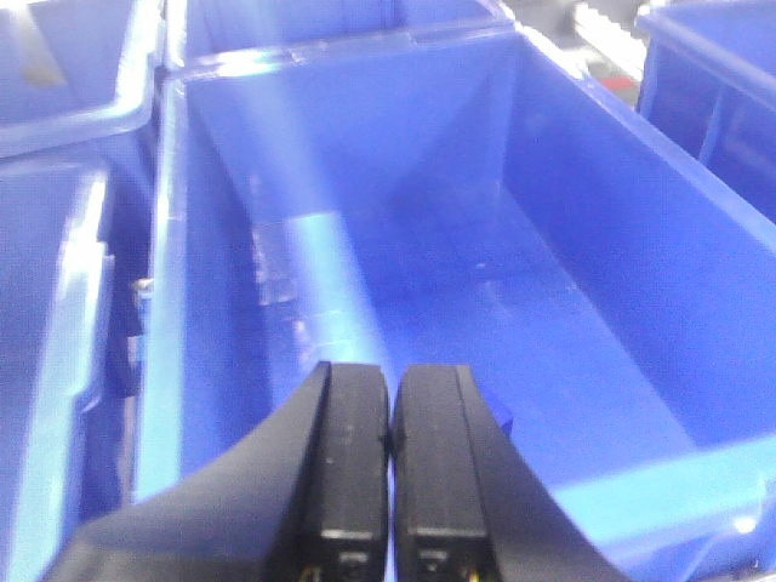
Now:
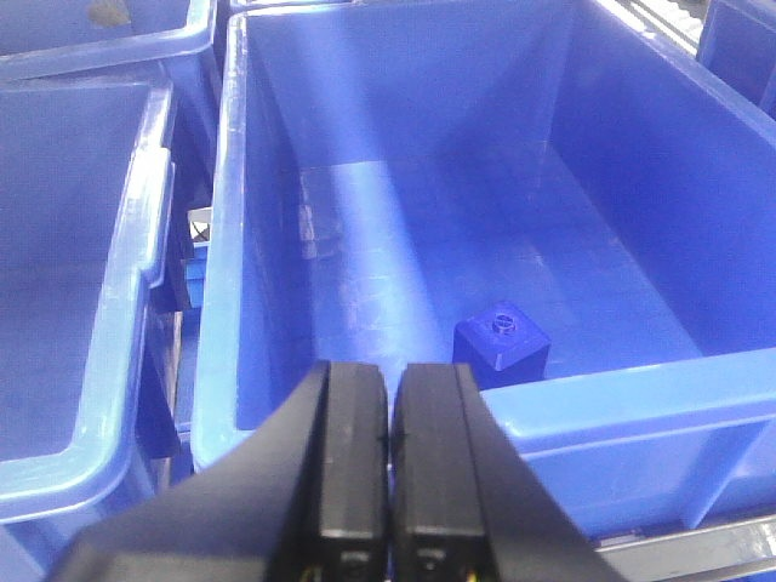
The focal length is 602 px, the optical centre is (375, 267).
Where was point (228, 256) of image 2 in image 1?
[166, 369]
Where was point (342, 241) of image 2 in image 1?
[299, 304]
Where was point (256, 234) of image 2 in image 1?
[200, 327]
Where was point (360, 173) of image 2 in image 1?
[315, 228]
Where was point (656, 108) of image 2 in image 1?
[601, 158]
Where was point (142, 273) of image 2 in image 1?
[76, 399]
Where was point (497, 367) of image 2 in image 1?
hidden
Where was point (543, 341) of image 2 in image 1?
[506, 416]
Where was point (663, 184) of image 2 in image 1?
[615, 233]
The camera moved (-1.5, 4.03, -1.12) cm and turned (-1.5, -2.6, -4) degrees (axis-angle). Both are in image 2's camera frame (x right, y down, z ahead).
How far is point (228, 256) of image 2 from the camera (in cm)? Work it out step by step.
Match in image 1: (166, 369)
Lens distortion: small
Without the rotation = (166, 369) rotated by (1.5, 2.6, 4) degrees = (191, 338)
Shift in y = 338 − 256 = 82 px
Pixels from centre = 338 − 267 = 71 px
Depth = (focal length × move down − pixels from centre × move ahead) / shift = (602 × 4.03 − 71 × (-1.12)) / 82 = (2426.06 − (-79.52)) / 82 = 2505.58 / 82 = 30.6 cm
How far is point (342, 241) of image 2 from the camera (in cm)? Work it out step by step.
Match in image 1: (299, 304)
Lens distortion: small
Without the rotation = (299, 304) rotated by (1.5, 2.6, 4) degrees = (325, 284)
Shift in y = 284 − 241 = 43 px
Pixels from centre = 284 − 267 = 17 px
Depth = (focal length × move down − pixels from centre × move ahead) / shift = (602 × 4.03 − 17 × (-1.12)) / 43 = (2426.06 − (-19.04)) / 43 = 2445.1 / 43 = 56.9 cm
